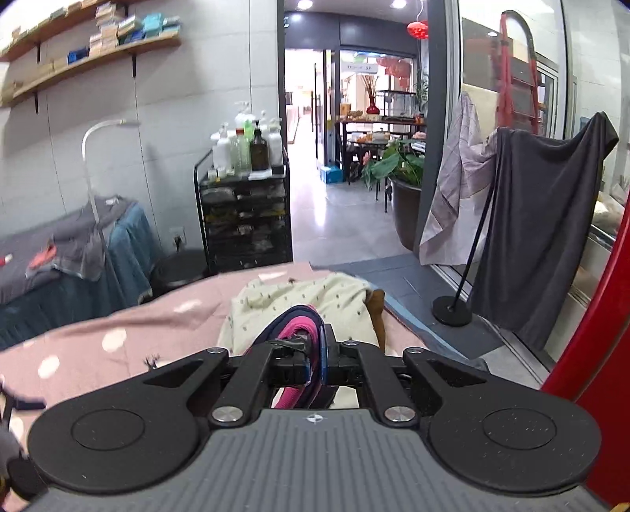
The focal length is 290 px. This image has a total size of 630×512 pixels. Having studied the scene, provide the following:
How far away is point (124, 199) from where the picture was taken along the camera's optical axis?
1223 mm

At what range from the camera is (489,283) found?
4.217 ft

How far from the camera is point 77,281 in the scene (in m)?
0.808

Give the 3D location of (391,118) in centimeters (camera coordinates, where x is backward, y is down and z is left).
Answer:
(-422.2, -219.9, -121.7)

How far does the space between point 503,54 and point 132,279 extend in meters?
2.469

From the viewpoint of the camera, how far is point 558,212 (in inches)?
34.15

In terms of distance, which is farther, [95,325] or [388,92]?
[388,92]

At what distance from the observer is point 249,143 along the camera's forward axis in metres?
1.074

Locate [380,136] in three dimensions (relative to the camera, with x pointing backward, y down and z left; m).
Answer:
(-4.011, -1.770, -0.961)

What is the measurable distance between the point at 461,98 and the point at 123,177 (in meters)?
1.955

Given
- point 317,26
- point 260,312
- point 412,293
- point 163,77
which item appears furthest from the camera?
point 317,26

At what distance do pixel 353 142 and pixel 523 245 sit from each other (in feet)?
11.199

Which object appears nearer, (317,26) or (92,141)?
(92,141)

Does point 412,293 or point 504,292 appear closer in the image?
point 504,292

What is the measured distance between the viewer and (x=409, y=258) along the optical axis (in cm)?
231.0

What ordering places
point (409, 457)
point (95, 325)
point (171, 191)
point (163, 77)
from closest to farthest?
point (409, 457) → point (95, 325) → point (163, 77) → point (171, 191)

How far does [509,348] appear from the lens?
51.03 inches

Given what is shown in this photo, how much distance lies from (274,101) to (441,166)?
110.3cm

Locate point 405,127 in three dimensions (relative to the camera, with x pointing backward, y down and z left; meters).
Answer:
(-4.285, -2.094, -1.472)

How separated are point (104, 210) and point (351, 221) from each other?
250.3cm

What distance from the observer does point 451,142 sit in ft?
5.080

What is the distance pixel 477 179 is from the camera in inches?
49.86

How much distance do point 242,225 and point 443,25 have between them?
1.654 metres
